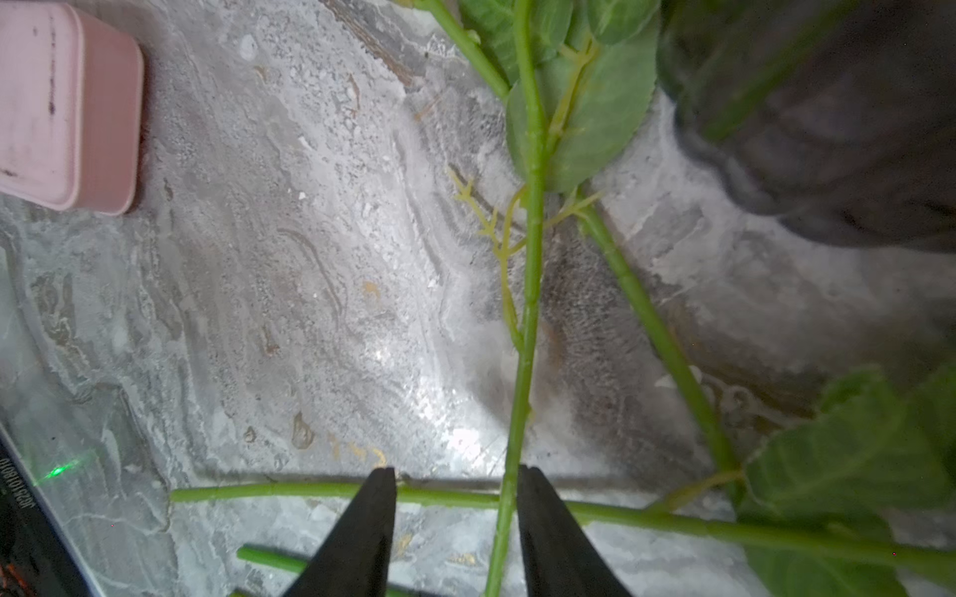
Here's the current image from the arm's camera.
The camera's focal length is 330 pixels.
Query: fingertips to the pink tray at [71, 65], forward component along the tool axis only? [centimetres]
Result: ~11.5 centimeters
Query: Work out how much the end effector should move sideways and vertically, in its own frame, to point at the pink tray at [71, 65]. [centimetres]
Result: left by 17.8 centimeters, up by 10.7 centimeters
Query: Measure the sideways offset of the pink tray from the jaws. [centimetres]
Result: left by 17.8 centimeters
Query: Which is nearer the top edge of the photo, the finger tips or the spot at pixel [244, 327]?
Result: the spot at pixel [244, 327]
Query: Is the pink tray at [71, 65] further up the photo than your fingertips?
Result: yes
